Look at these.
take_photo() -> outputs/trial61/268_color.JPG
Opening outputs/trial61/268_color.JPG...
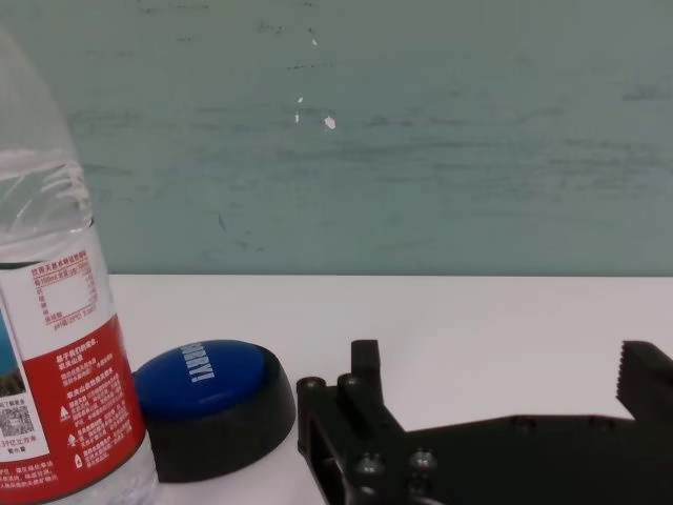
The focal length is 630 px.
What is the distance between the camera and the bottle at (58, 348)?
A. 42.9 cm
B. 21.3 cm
B. 21.3 cm
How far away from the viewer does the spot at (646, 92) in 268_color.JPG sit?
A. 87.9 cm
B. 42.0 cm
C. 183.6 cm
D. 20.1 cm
B. 42.0 cm
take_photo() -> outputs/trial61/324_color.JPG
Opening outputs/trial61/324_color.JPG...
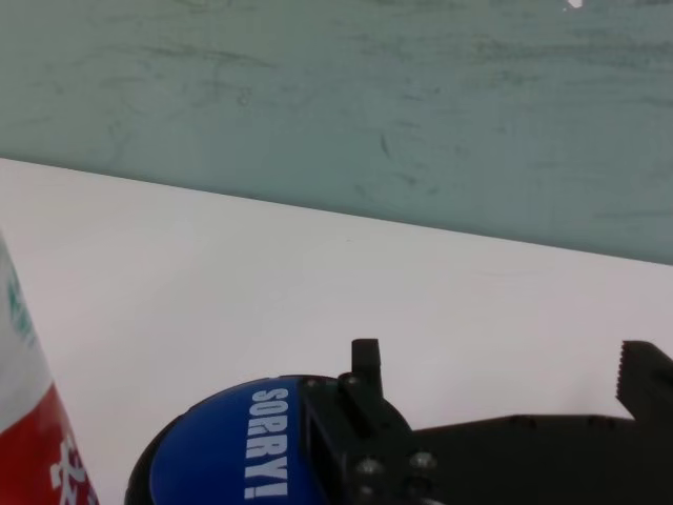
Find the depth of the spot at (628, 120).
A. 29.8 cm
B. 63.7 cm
A. 29.8 cm
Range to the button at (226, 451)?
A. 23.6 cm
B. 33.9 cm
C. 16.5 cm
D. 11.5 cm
C. 16.5 cm
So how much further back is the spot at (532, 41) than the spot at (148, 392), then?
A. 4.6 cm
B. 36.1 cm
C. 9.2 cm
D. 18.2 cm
A. 4.6 cm
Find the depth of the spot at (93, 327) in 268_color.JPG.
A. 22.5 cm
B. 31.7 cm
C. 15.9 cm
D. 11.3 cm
A. 22.5 cm
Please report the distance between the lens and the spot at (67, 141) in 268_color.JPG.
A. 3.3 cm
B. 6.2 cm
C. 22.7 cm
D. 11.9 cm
C. 22.7 cm
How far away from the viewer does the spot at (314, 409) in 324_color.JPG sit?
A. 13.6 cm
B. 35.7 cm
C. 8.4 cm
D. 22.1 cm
A. 13.6 cm
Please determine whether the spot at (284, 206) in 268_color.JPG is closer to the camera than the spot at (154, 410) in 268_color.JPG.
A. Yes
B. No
B. No
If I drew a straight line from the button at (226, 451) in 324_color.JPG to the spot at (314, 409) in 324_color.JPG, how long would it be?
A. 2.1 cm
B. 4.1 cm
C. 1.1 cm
B. 4.1 cm
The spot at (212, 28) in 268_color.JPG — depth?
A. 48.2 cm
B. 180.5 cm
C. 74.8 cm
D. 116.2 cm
A. 48.2 cm
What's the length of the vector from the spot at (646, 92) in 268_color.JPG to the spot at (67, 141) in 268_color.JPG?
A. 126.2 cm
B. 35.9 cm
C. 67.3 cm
B. 35.9 cm
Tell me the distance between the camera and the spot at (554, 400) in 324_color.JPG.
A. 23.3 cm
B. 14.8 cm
A. 23.3 cm
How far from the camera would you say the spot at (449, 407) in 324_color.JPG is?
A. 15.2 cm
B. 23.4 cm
B. 23.4 cm
